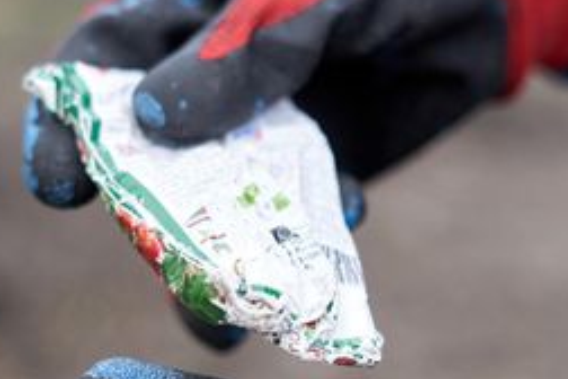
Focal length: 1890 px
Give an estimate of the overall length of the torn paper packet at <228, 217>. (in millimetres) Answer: 115 mm
